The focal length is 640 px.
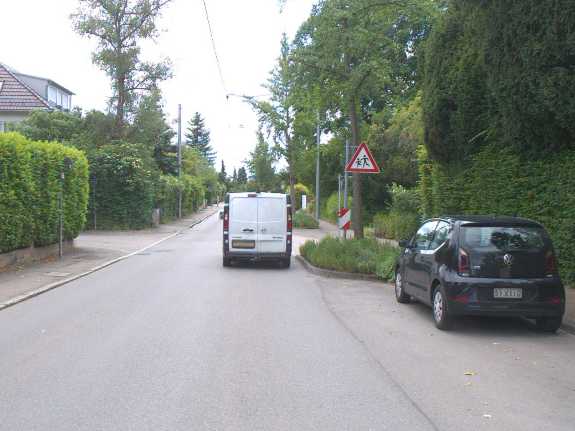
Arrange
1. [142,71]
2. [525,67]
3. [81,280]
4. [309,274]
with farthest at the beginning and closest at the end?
[142,71], [309,274], [81,280], [525,67]

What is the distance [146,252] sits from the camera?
76.4 feet

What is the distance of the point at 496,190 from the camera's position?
52.2 feet

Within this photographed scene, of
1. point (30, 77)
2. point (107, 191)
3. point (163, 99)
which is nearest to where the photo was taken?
point (107, 191)

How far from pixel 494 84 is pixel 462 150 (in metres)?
4.97

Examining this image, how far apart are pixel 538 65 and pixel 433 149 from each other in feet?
27.3

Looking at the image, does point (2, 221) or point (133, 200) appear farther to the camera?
point (133, 200)

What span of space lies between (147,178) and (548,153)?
26156mm

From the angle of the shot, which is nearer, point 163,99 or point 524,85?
point 524,85

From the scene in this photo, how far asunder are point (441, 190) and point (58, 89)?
37072mm

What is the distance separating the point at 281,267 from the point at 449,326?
356 inches

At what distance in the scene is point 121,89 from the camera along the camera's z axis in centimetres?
3662

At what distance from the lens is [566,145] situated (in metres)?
12.6

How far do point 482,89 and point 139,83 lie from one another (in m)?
26.0

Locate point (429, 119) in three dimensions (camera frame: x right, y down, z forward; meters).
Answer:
(4.14, -2.66, 18.85)

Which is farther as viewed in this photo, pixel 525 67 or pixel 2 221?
pixel 2 221

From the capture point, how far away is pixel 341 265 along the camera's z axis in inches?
596

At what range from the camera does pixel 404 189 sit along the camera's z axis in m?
35.3

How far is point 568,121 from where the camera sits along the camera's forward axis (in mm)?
11220

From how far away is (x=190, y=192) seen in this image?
61.1m

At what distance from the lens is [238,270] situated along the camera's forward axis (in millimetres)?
16224

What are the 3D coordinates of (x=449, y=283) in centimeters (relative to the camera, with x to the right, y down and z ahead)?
(210, 85, 845)

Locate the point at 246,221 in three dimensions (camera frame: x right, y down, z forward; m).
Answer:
(-1.03, 0.14, 16.31)
